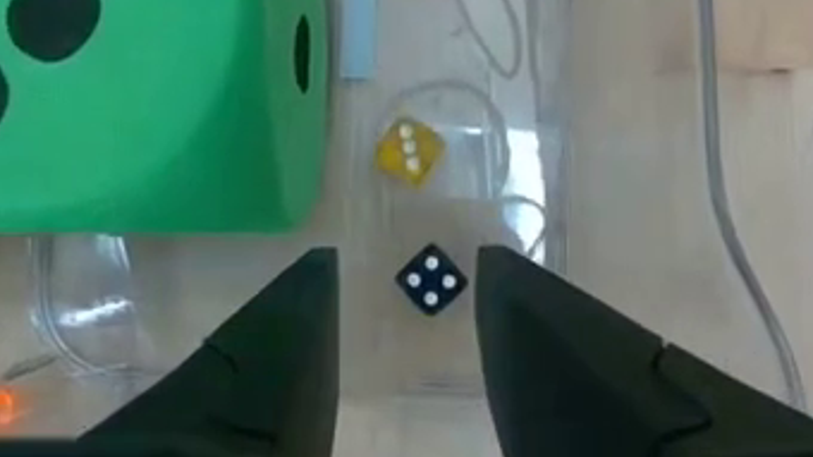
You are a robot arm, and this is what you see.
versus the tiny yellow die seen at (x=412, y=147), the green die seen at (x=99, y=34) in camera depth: closer
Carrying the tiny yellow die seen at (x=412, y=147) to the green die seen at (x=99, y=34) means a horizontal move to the left in the frame.
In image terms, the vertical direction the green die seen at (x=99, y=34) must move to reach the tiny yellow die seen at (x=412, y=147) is down.
